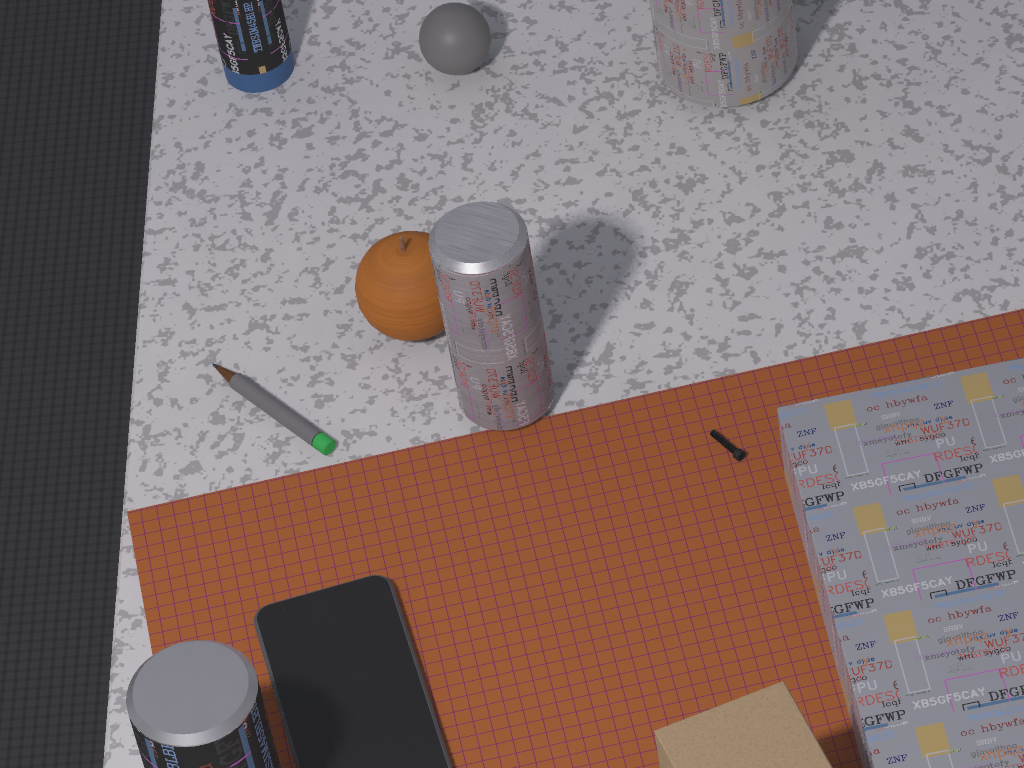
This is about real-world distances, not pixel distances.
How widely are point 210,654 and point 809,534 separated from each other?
32.5 centimetres

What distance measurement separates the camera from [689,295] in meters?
2.505

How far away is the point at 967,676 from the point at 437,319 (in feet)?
1.342

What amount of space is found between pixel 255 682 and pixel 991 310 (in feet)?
1.676

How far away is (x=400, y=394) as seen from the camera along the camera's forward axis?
248.1cm

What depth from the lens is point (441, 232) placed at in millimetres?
2370

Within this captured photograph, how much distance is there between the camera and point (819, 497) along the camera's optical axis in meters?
2.317

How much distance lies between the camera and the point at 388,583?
93.62 inches

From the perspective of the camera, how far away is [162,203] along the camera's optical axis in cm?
260.4

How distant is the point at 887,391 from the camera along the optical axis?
2360 mm

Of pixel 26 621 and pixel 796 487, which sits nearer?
pixel 796 487

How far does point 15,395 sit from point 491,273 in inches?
50.91

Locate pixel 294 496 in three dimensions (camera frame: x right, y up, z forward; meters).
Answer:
(-0.119, -0.061, 2.438)

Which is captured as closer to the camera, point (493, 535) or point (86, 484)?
point (493, 535)

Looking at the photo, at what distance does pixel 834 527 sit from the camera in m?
2.302

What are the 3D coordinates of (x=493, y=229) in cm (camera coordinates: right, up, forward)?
(-1.0, 8.2, 236.7)

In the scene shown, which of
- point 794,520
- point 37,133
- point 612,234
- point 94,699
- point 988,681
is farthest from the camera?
point 37,133
